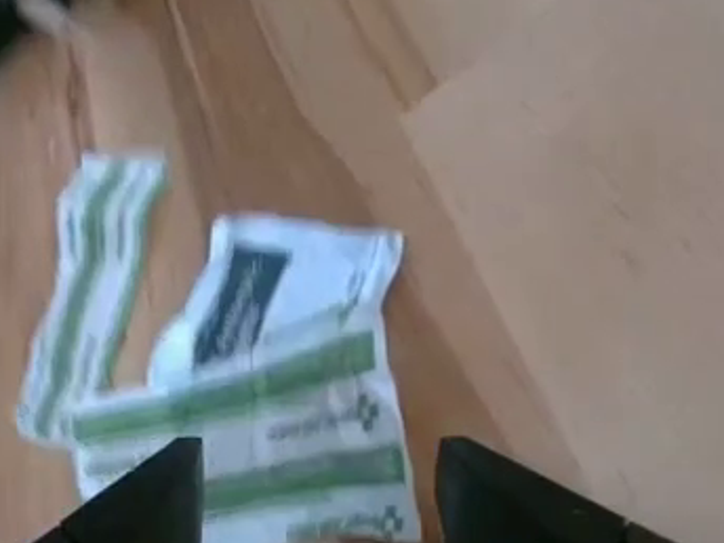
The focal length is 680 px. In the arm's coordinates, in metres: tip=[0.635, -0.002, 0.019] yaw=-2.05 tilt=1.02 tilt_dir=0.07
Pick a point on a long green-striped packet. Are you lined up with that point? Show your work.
Long green-striped packet: at (291, 411)
Going straight down, the gripper lands at: (372, 477)
Offset right in the picture ≈ -0.017 m
Offset up in the picture ≈ 0.016 m
Picture right, in the arm's axes = (cos(yaw), sin(yaw)) = (cos(-2.05), sin(-2.05)) = (-0.461, -0.887)
Picture up, in the arm's axes = (-sin(yaw), cos(yaw)) = (0.887, -0.461)
Move = offset right * picture right + offset up * picture up = -0.017 * (-0.461, -0.887) + 0.016 * (0.887, -0.461) = (0.022, 0.008) m
Goal = tip + move = (0.635, -0.002) + (0.022, 0.008) = (0.657, 0.006) m
Distance to move = sqrt(0.022^2 + 0.008^2) = 0.023 m
Lined up (within 0.02 m)? 0.023 >= 0.02, so no
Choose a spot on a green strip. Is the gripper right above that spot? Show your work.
Green strip: at (339, 358)
Going straight down, the gripper lands at: (372, 477)
Offset right in the picture ≈ -0.005 m
Offset up in the picture ≈ 0.023 m
Picture right, in the arm's axes = (cos(yaw), sin(yaw)) = (cos(-2.05), sin(-2.05)) = (-0.461, -0.887)
Picture up, in the arm's axes = (-sin(yaw), cos(yaw)) = (0.887, -0.461)
Move = offset right * picture right + offset up * picture up = -0.005 * (-0.461, -0.887) + 0.023 * (0.887, -0.461) = (0.023, -0.006) m
Goal = tip + move = (0.635, -0.002) + (0.023, -0.006) = (0.658, -0.008) m
Distance to move = sqrt(0.023^2 + (-0.006)^2) = 0.024 m
Lined up (within 0.02 m)? 0.024 >= 0.02, so no
